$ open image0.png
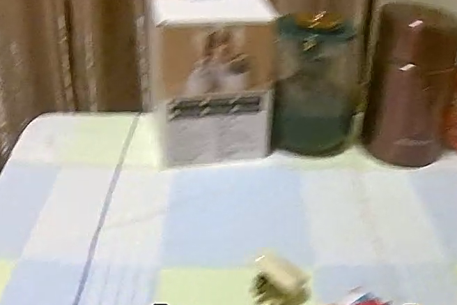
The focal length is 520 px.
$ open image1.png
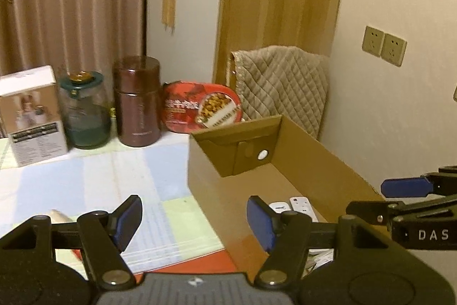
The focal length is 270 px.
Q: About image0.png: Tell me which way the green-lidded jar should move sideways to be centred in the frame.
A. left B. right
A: A.
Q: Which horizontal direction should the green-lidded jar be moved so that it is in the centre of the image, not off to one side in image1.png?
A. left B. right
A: B.
